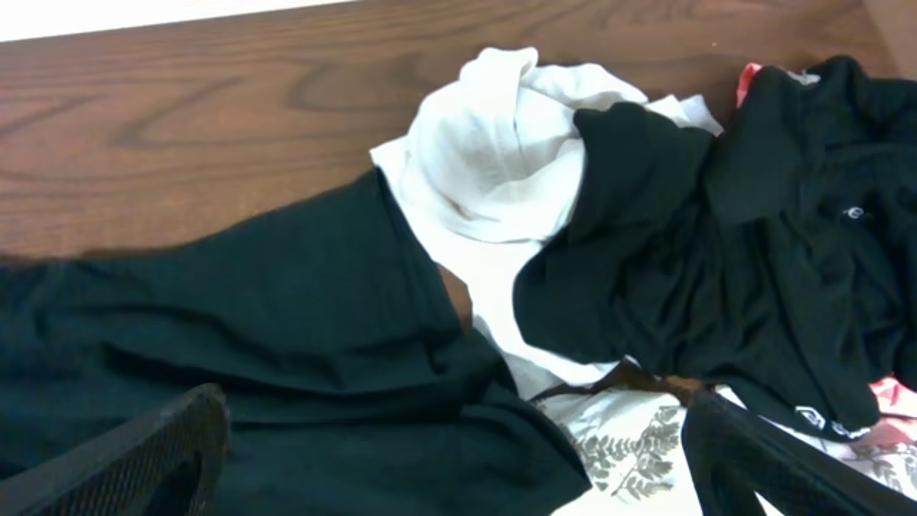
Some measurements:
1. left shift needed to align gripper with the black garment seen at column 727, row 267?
no
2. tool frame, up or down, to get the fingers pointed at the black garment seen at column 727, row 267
down
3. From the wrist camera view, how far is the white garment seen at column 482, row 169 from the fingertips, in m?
0.235m
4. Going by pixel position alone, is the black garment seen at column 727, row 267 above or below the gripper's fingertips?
above
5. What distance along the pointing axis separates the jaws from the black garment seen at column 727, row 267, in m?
0.209m
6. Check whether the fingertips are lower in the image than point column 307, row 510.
no
